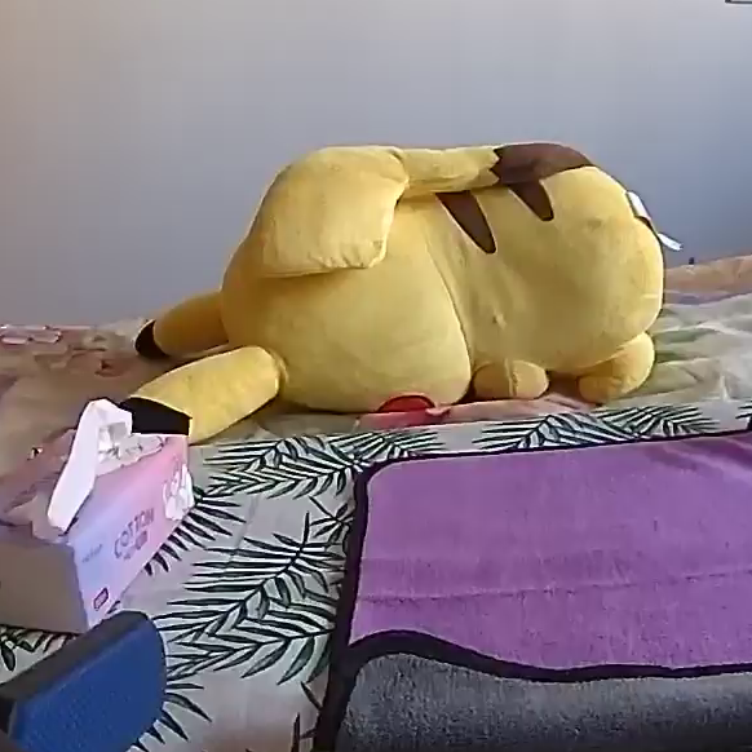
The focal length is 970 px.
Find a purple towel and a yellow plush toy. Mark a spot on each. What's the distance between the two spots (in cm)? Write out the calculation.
Purple towel: pixel (602, 549), depth ≈ 52.6 cm
Yellow plush toy: pixel (447, 291), depth ≈ 80.4 cm
Gap in the image plane ≈ 19.7 cm
Depth gap = 80.4 - 52.6 = 27.8 cm
Total distance = √(gap in the image plane² + depth gap²) = √(19.7² + 27.8²) = 34.1 cm
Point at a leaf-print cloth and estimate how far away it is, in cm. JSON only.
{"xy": [266, 523], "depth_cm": 58.0}
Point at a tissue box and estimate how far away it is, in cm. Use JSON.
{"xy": [73, 536], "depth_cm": 45.1}
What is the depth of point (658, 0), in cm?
171.6
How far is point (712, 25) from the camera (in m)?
1.740
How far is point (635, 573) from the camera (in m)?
0.500
